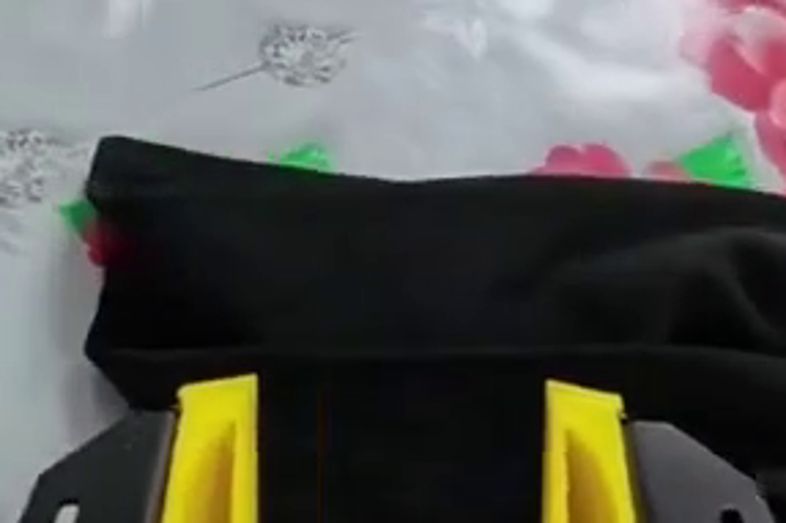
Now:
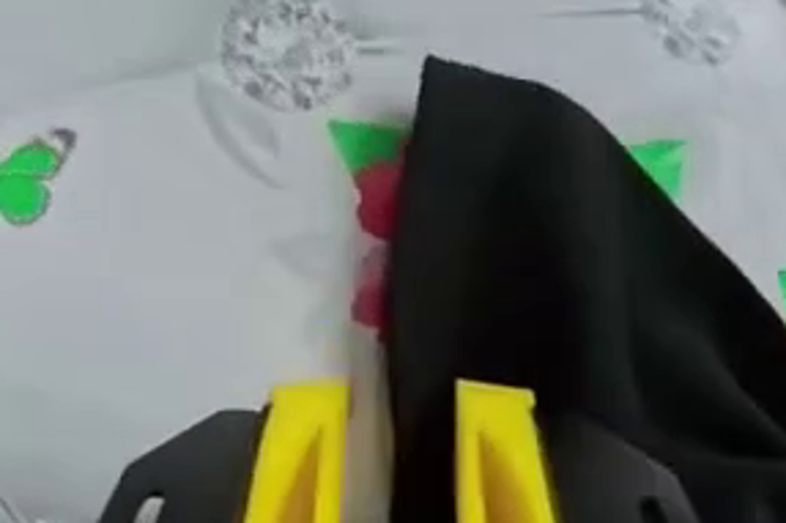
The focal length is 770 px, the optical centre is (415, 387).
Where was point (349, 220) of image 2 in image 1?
[86, 266]
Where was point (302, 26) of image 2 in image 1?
[24, 149]
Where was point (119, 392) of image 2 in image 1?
out of view
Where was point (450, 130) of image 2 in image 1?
[140, 184]
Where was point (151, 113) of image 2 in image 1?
out of view
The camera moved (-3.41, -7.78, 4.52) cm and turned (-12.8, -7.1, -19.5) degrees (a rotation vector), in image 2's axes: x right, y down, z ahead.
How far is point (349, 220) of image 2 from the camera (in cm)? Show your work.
In image 1: (86, 266)
Lens distortion: too large to triangulate
Depth by eye ≈ 17.4 cm
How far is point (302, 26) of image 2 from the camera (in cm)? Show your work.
In image 1: (24, 149)
Lens distortion: too large to triangulate
Depth by eye ≈ 17.1 cm
